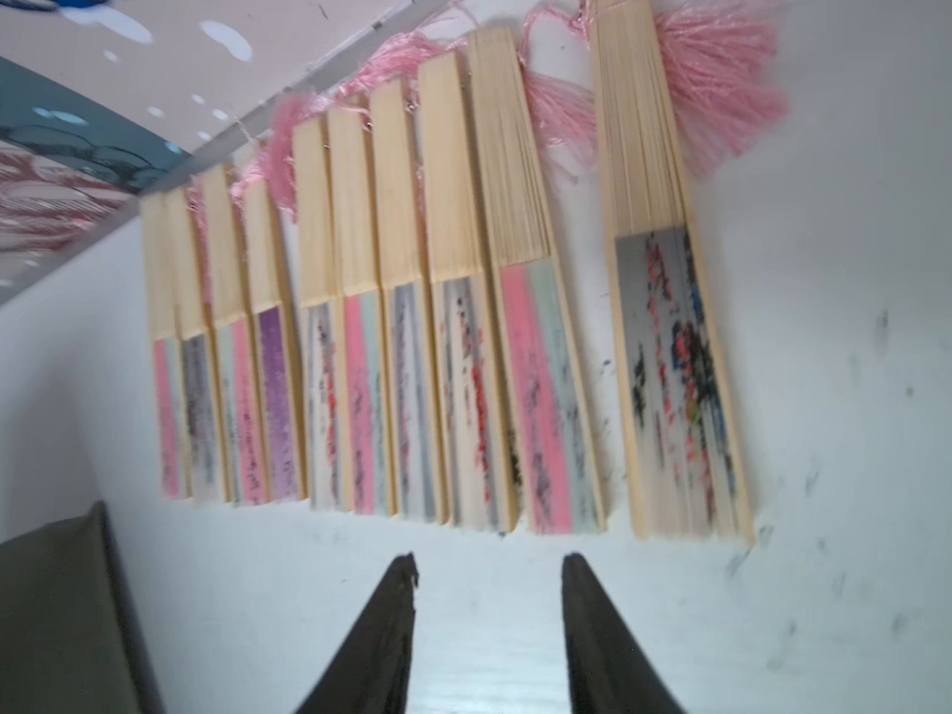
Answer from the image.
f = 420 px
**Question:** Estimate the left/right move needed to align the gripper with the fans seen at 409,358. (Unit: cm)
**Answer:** Left 3.8 centimeters

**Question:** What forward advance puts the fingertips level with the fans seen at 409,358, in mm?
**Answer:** About 112 millimeters

